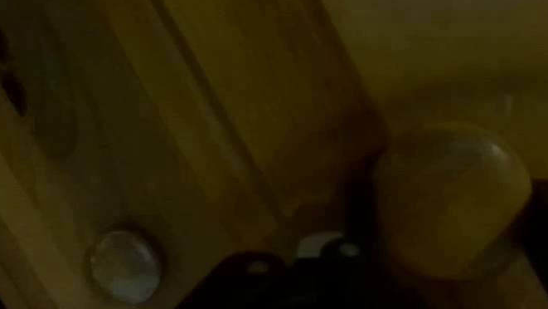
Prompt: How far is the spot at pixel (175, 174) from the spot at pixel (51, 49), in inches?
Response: 3.8 inches.

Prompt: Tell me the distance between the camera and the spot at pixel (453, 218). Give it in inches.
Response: 6.4 inches.

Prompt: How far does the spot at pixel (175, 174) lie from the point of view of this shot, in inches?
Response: 13.8 inches.

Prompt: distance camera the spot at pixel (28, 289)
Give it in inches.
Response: 16.0 inches.

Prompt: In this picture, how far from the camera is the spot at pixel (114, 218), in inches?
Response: 14.5 inches.

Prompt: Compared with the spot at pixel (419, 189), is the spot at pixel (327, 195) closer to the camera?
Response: No.

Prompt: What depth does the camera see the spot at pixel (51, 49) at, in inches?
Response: 13.9 inches.

